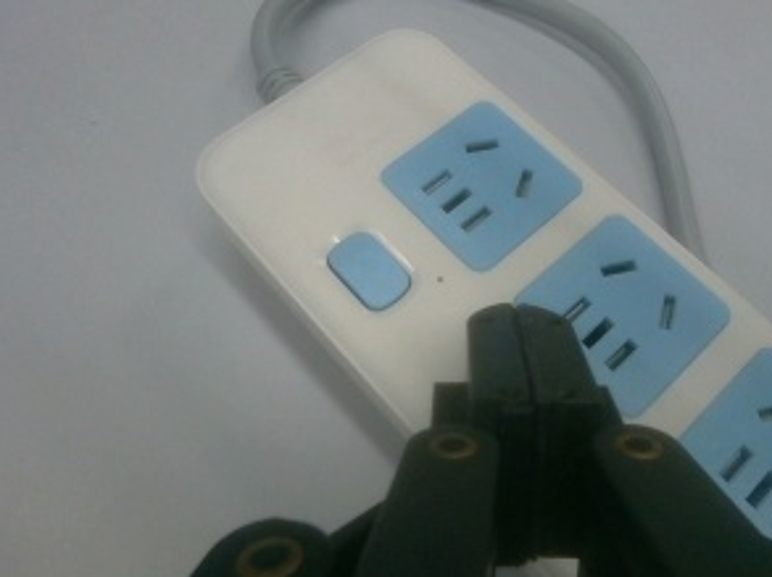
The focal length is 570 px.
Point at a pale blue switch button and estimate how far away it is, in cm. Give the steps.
Location: (364, 264)
Edges: (340, 241), (398, 299)
Size in pixels = √((398 - 340)² + (299 - 241)²) = 82 px
Actual size ≈ 1.8 cm
Distance = focal length · actual size / size in pixels = 570 · 1.8 / 82 = 12.5 cm
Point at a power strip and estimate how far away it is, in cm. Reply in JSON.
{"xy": [414, 212], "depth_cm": 12.6}
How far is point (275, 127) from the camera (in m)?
0.134
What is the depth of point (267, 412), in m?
0.138
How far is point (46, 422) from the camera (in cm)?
13.4
